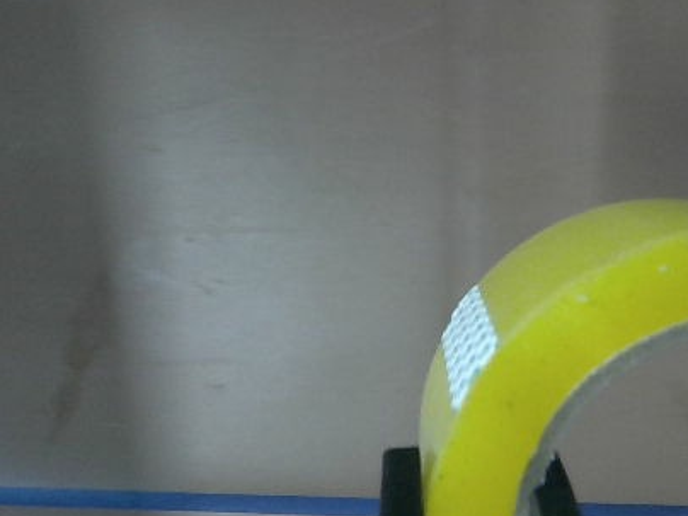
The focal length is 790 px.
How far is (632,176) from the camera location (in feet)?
1.006

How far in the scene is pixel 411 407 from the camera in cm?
35.0

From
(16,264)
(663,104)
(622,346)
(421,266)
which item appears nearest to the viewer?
(622,346)

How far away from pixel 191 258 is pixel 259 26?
10.2 cm

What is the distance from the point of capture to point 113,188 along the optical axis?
1.106 ft

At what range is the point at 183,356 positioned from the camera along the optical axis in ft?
1.169

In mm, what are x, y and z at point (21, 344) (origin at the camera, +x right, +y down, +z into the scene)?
(-142, 38, 365)

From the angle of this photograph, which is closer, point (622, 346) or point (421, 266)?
point (622, 346)

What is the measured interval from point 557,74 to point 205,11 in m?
0.141

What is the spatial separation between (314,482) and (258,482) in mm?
26

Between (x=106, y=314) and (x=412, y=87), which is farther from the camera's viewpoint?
(x=106, y=314)

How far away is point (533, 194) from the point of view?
0.314 metres

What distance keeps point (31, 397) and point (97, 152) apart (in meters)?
0.120

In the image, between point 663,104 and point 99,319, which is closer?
point 663,104

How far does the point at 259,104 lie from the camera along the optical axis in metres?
0.318

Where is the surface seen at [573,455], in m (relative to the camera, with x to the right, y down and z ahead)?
(0.102, 0.088, 0.347)

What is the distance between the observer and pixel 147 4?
12.28 inches

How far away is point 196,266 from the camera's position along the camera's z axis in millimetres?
343

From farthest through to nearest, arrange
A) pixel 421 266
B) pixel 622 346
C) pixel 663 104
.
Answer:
pixel 421 266, pixel 663 104, pixel 622 346

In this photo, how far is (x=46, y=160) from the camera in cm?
33.7

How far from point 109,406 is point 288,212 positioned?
0.124 m

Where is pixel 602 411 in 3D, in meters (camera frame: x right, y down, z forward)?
(0.112, 0.067, 0.339)

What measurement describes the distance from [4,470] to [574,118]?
303mm
